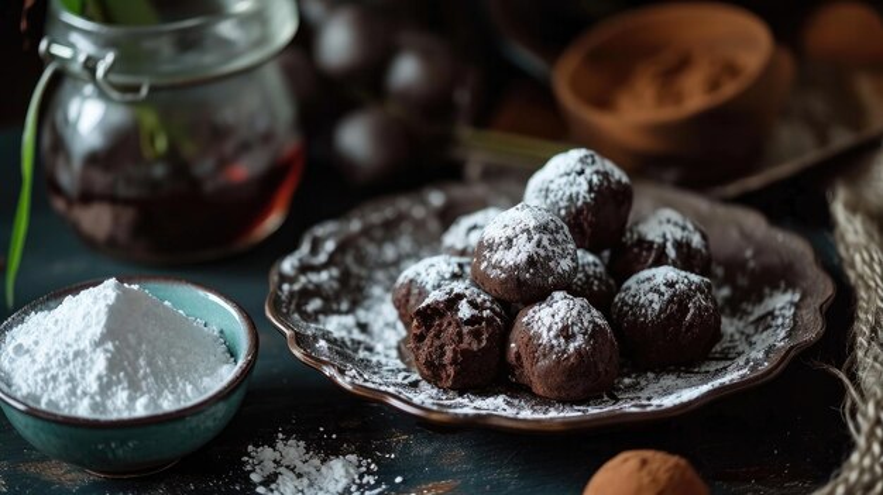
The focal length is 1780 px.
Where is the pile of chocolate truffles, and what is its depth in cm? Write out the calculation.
Location: (562, 288)
Opposite edges: (401, 316), (708, 263)
Size in the image = √((708 - 401)² + (316 - 263)²) = 312 px
True size ≈ 9.1 cm
Depth = focal length · true size / size in the image = 1780 · 9.1 / 312 = 51.9 cm
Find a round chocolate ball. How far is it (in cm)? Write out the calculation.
Location: (666, 318)
Opposite edges: (612, 310), (720, 323)
Size in the image = √((720 - 612)² + (323 - 310)²) = 109 px
True size ≈ 3.2 cm
Depth = focal length · true size / size in the image = 1780 · 3.2 / 109 = 52.3 cm
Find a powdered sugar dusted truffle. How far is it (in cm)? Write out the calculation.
Location: (563, 349)
Opposite edges: (515, 323), (615, 377)
Size in the image = √((615 - 515)² + (377 - 323)²) = 114 px
True size ≈ 3.2 cm
Depth = focal length · true size / size in the image = 1780 · 3.2 / 114 = 50.0 cm
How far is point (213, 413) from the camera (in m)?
0.490
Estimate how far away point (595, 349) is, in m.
0.501
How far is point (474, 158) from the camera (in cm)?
67.1
